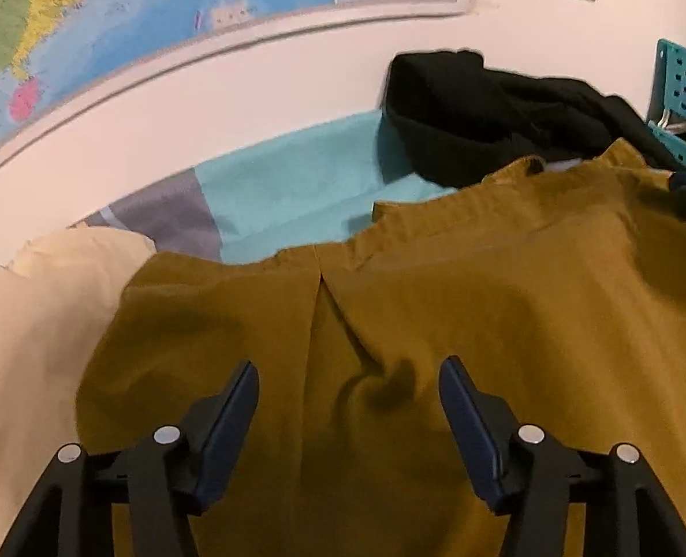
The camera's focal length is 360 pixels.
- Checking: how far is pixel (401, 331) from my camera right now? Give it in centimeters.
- 16.1 cm.
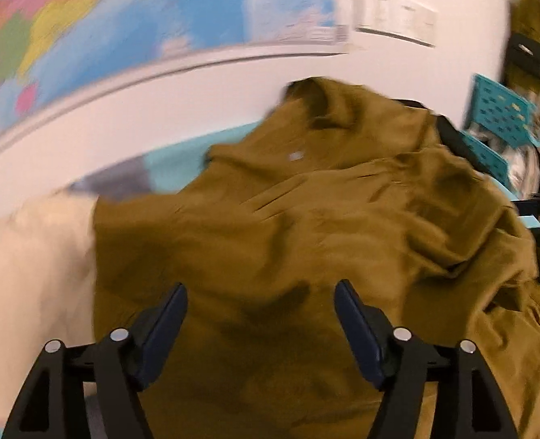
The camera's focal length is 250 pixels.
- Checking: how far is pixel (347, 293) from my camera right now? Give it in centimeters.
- 10.0 cm.
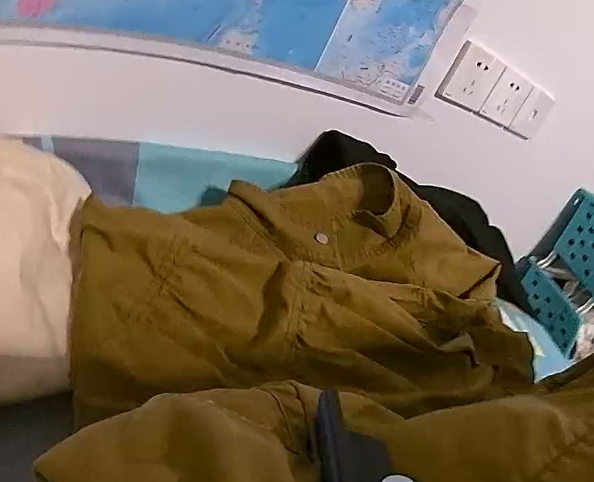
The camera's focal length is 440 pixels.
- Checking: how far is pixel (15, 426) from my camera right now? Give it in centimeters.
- 22.0 cm.
